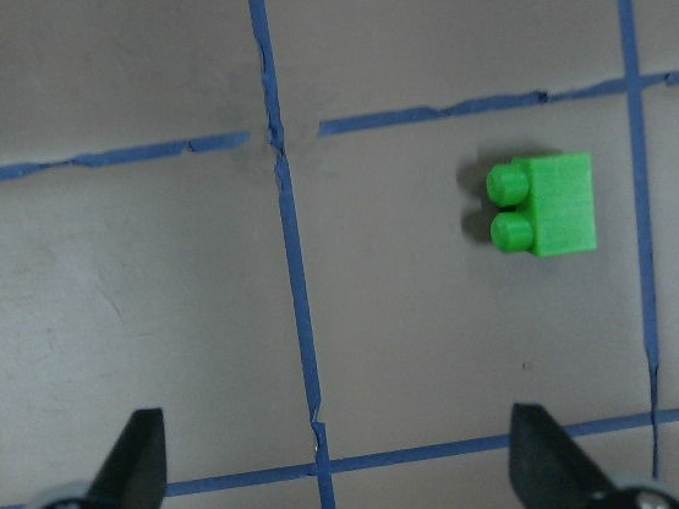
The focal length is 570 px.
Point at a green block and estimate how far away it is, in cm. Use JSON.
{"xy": [543, 193], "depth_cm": 35.0}
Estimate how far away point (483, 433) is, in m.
0.408
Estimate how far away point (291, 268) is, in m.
0.389
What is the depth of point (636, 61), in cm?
37.4
